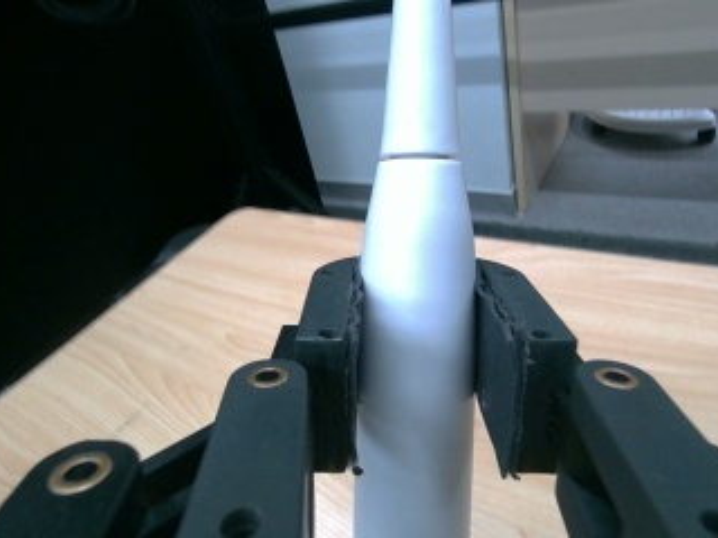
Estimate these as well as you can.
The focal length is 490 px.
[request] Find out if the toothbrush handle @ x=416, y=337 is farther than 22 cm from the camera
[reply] no
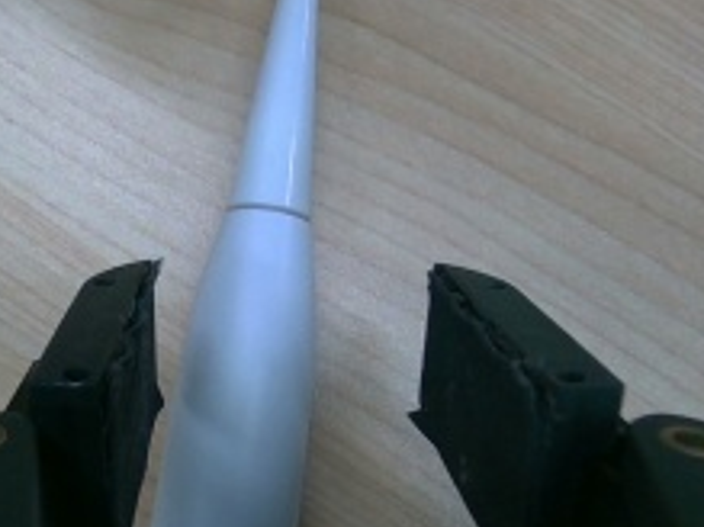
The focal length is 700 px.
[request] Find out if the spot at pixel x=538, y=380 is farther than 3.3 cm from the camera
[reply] yes
